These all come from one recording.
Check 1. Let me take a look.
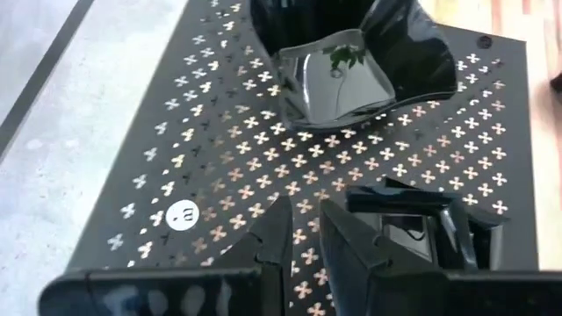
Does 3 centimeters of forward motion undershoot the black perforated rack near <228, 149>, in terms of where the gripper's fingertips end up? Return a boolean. true
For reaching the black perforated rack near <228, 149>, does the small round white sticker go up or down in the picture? up
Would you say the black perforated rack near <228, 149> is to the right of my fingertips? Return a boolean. false
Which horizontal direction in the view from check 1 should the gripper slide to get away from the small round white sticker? right
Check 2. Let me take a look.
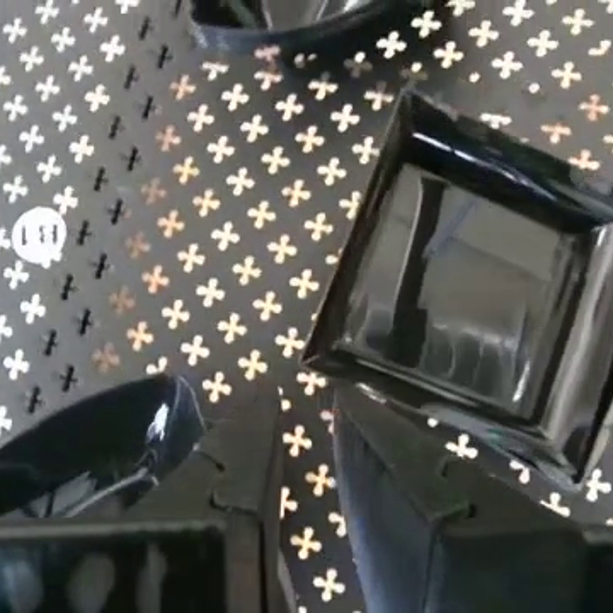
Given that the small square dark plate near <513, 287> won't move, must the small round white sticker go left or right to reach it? right
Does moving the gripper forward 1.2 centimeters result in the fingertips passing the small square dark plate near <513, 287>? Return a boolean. false
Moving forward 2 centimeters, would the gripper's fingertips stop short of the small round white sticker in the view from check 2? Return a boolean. true
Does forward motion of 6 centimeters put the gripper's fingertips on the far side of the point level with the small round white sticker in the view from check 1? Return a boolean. true
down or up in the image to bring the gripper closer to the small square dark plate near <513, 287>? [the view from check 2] up
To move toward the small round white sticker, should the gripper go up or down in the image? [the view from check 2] up
